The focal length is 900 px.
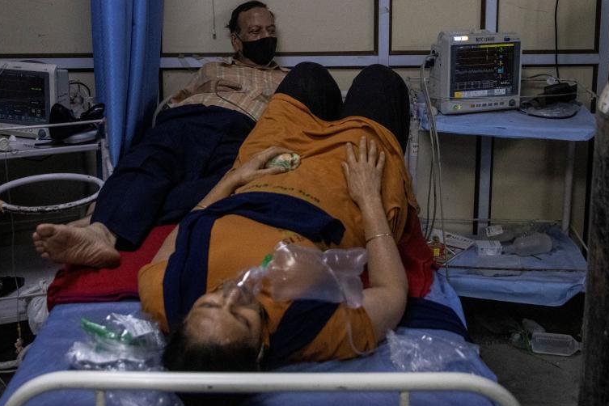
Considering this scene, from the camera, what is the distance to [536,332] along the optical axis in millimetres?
3227

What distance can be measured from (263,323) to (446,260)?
1.42 metres

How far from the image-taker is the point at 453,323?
222 centimetres

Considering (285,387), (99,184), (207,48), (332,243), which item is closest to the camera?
(285,387)

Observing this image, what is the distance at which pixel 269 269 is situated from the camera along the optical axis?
6.46ft

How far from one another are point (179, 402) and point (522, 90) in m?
2.15

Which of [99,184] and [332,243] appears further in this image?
[99,184]

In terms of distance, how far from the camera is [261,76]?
336 cm

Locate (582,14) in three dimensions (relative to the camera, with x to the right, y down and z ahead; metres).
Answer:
(1.08, -0.73, 3.51)

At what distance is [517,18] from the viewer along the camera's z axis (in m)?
3.53

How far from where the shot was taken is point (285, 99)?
9.17ft

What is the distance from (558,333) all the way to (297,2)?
1612 mm

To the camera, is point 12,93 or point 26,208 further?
point 12,93

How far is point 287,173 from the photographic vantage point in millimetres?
2486

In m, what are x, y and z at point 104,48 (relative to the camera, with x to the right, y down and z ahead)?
(-0.68, -0.53, 3.02)

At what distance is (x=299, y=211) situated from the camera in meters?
2.28

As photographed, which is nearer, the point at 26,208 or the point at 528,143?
the point at 26,208

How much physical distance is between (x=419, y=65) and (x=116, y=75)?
1.23 metres

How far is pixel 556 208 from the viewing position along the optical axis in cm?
368

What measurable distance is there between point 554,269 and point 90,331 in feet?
6.05

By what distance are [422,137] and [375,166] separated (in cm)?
121

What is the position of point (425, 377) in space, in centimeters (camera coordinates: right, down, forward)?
(21, 30, 155)

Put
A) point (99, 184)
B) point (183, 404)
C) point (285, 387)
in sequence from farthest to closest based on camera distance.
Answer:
point (99, 184)
point (183, 404)
point (285, 387)
